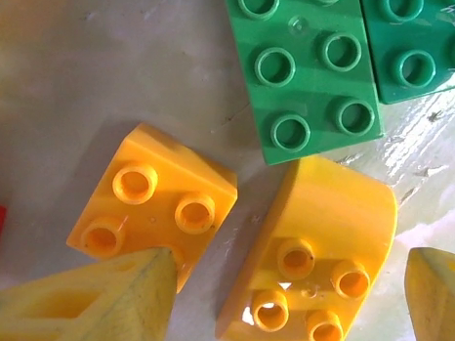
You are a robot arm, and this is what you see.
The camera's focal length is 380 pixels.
If the picture loses rows of pixels from its bottom, does the rounded orange-yellow studded plastic brick at pixel (310, 263) outlast the green eight-stud brick at pixel (295, 24)?
No.

If a grasp were aimed at the exact centre of this view, on which side of the rounded orange-yellow studded plastic brick at pixel (310, 263) would the gripper close, left or right?
Left.

